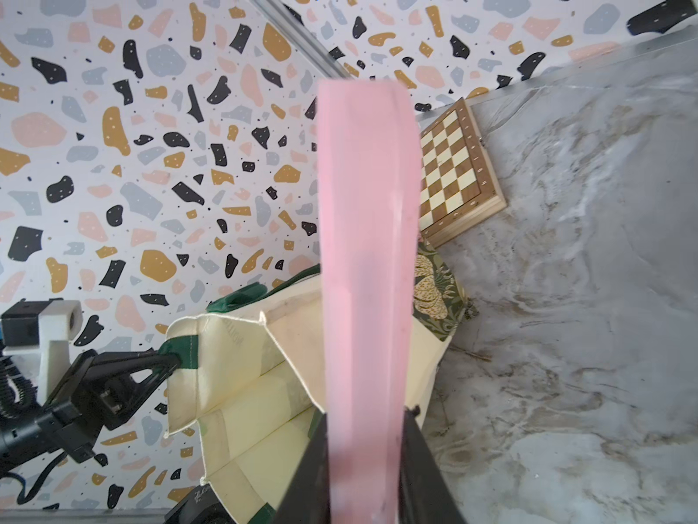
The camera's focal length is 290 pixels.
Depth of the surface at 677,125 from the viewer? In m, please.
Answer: 0.261 m
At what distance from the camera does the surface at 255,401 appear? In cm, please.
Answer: 41.8 cm
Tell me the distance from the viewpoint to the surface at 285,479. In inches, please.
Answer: 15.0 in
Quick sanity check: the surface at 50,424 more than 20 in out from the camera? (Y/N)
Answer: N
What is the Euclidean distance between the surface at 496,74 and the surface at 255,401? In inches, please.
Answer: 24.4 in
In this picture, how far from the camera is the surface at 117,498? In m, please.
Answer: 0.648 m
